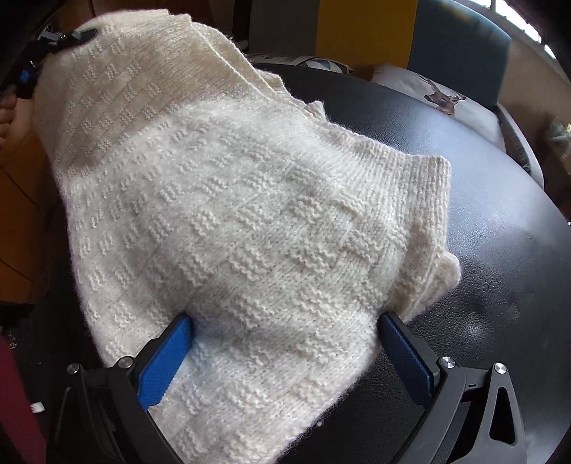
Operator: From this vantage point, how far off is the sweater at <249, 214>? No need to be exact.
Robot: 0.12 m
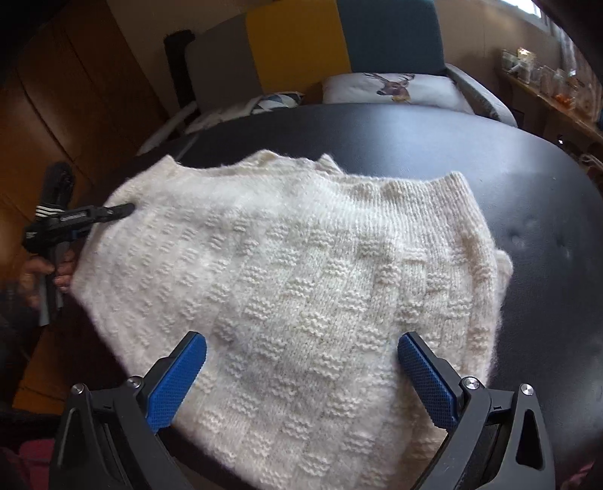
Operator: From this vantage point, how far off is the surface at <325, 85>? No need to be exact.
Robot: 0.67 m
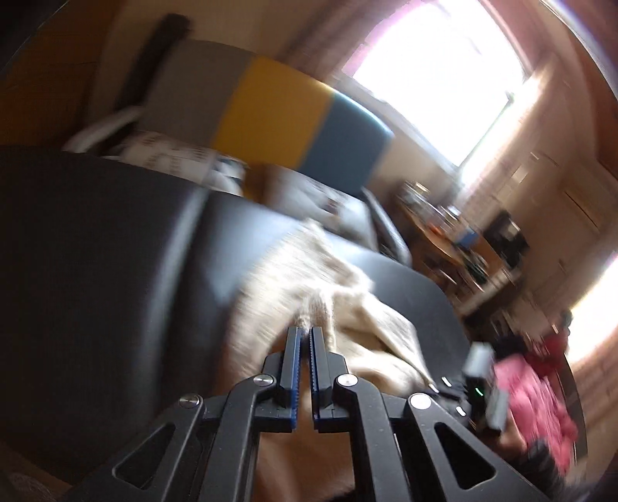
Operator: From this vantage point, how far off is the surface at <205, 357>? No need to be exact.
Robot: 0.26 m
